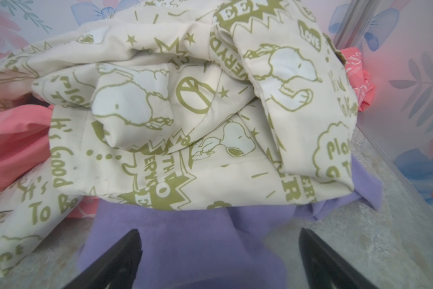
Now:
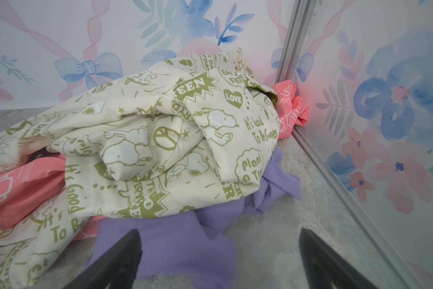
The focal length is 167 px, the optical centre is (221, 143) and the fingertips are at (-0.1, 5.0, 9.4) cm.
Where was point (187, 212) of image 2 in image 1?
[218, 209]
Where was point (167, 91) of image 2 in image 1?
[204, 17]
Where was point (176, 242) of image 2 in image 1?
[199, 251]
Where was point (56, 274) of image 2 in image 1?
[45, 258]
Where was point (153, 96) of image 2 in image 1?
[182, 23]
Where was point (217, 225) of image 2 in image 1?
[257, 230]
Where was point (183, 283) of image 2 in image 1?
out of view
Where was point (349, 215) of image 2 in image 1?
out of view
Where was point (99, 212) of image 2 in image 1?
[92, 192]
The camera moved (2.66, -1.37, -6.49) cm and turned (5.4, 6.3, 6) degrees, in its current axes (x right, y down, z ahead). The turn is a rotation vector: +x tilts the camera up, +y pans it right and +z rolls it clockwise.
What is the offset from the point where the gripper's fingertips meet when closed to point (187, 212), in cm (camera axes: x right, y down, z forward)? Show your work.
In image 1: (218, 209)
Lens distortion: small
With the camera's turn undone = (218, 209) rotated by (-5.4, -6.3, -6) degrees = (207, 229)
Shift in x = 207 − 187 = 20 px
Pixels from centre = 207 − 221 = -14 px
Depth = (focal length × move right − pixels from centre × move ahead) ÷ shift = (167 × 2.66 − (-14) × (-6.49)) ÷ 20 = (444.22 − 90.86) ÷ 20 = 353.36 ÷ 20 = 17.7 cm
Right of the camera ≈ -3.5 cm
Down from the camera ≈ 6.9 cm
From the fingertips = (right, down, depth) − fingertips = (-3.5, 6.9, 17.7) − (-0.1, 5.0, 9.4) = (-3.4, 1.9, 8.3) cm
Is that point where the fingertips would close? no
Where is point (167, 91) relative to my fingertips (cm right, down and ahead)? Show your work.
In image 1: (204, 17)
Lens distortion: small
With the camera's turn undone = (204, 17) rotated by (-5.4, -6.3, -6) degrees = (175, 41)
Shift in y = 41 − 91 = -50 px
Pixels from centre = 41 − 143 = -102 px
Depth = (focal length × move down − pixels from centre × move ahead) ÷ shift = (167 × (-1.37) − (-102) × (-6.49)) ÷ (-50) = (-228.79 − 661.98) ÷ (-50) = -890.77 ÷ (-50) = 17.8 cm
Right of the camera ≈ -5.7 cm
Down from the camera ≈ -5.1 cm
From the fingertips = (right, down, depth) − fingertips = (-5.7, -5.1, 17.8) − (-0.1, 5.0, 9.4) = (-5.6, -10.1, 8.4) cm
Is that point where the fingertips would close? no
